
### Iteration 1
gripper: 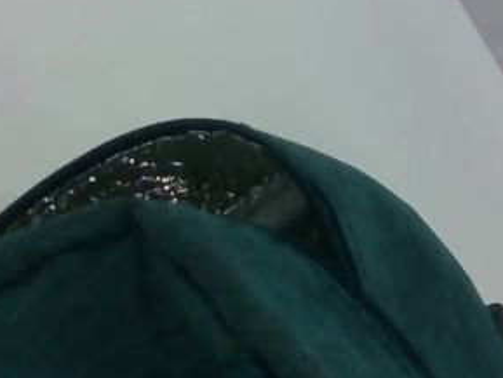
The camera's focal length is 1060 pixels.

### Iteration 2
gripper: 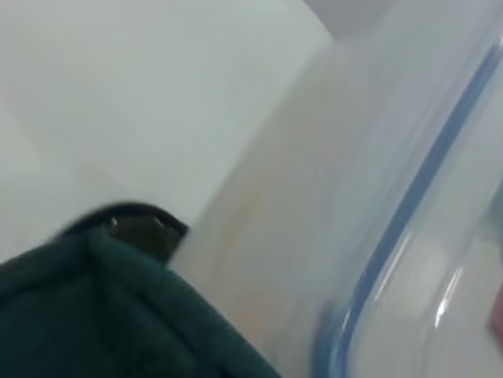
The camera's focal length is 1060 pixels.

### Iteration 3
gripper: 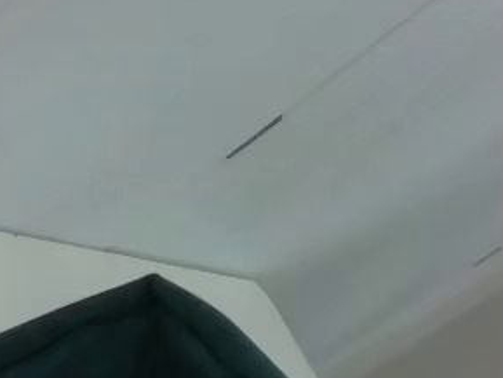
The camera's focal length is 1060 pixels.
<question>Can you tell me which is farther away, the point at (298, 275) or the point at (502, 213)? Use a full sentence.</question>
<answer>Of the point at (298, 275) and the point at (502, 213), the one with the larger depth is the point at (502, 213).</answer>
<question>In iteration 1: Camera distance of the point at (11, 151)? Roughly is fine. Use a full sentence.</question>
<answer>The point at (11, 151) sits 42 centimetres from the camera.</answer>
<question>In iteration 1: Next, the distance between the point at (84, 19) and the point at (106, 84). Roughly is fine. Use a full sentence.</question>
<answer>The distance separating the point at (84, 19) and the point at (106, 84) is roughly 4 centimetres.</answer>
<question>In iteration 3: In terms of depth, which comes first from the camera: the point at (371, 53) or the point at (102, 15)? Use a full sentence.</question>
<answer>In the depth comparison of the point at (371, 53) and the point at (102, 15), the closer one is the point at (102, 15).</answer>
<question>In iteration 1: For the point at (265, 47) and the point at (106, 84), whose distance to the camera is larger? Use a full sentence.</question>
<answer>In terms of distance to the camera, between the point at (265, 47) and the point at (106, 84) the larger belongs to the point at (265, 47).</answer>
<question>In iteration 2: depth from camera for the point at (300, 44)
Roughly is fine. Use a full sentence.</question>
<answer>Looking through the camera, the point at (300, 44) is about 82 centimetres away.</answer>
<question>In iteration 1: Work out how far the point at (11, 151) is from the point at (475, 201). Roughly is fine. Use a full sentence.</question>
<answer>The real-world distance between the point at (11, 151) and the point at (475, 201) is approximately 41 centimetres.</answer>
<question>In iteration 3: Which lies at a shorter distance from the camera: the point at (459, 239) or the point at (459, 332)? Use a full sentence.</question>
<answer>Comparing the point at (459, 239) and the point at (459, 332), the smaller distance from the camera belongs to the point at (459, 239).</answer>
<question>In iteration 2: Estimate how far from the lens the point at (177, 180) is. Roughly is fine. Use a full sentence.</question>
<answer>The point at (177, 180) sits 59 centimetres from the camera.</answer>
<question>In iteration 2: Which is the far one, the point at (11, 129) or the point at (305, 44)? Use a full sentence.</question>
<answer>Between the point at (11, 129) and the point at (305, 44), the one lying at greater depth is the point at (305, 44).</answer>
